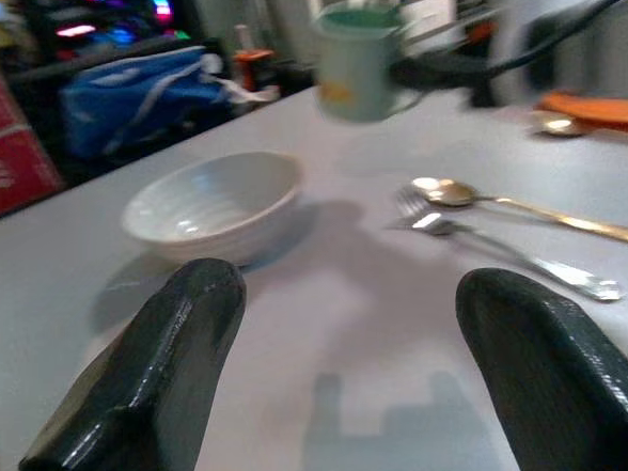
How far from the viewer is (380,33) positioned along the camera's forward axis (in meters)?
0.339

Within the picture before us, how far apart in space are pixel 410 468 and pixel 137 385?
186 millimetres

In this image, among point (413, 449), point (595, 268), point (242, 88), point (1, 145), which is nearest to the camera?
point (413, 449)

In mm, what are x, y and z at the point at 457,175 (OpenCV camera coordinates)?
(144, -59, 430)

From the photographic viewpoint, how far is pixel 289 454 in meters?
0.222

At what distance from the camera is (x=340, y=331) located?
0.288 m

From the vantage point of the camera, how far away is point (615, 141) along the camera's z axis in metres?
0.432

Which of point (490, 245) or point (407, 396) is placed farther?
point (490, 245)

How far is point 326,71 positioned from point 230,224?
0.545 ft

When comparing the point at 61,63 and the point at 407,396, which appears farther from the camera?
the point at 61,63

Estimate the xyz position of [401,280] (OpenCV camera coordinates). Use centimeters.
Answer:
(6.5, 3.4, 32.0)

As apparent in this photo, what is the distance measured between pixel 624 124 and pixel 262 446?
1.531 feet

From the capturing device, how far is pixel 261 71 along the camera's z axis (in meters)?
0.857

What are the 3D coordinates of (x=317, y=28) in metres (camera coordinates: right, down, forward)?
(0.004, -0.172, 0.362)

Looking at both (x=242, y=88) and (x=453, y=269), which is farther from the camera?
(x=242, y=88)

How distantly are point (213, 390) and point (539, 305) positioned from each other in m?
0.063

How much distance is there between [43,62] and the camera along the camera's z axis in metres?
0.962

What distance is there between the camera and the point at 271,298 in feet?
1.081

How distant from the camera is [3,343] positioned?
349mm

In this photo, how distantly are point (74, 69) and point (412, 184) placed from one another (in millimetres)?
795

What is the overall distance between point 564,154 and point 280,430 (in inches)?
15.06

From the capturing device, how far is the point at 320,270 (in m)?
0.348

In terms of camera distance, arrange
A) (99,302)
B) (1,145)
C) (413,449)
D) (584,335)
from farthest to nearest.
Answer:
1. (1,145)
2. (99,302)
3. (413,449)
4. (584,335)
